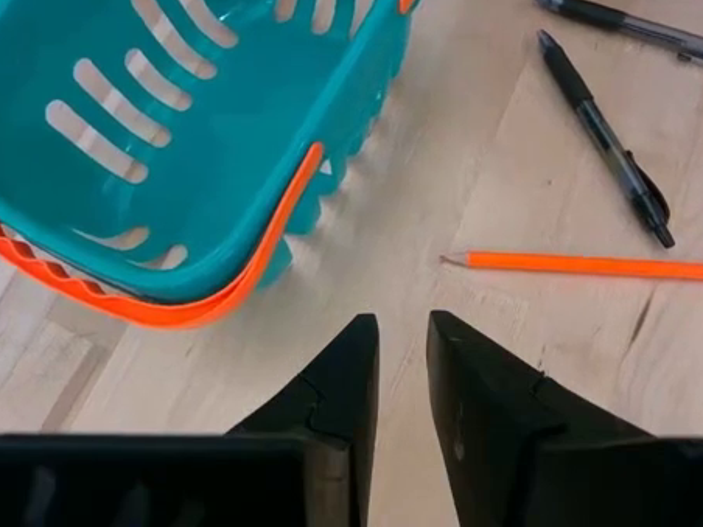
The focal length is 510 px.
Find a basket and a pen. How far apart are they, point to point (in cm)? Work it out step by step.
Basket: at (125, 143), depth ~ 29.3 cm
Pen: at (649, 205), depth ~ 25.1 cm
Difference in the image plane ~ 28.4 cm
Depth difference = 29.3 - 25.1 = 4.2 cm
Total distance = sqrt(difference in the image plane**2 + depth difference**2) = sqrt(28.4**2 + 4.2**2) = 28.7 cm
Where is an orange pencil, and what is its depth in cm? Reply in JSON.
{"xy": [476, 260], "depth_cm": 25.7}
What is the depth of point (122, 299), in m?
0.182
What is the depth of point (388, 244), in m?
0.267
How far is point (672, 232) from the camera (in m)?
0.252
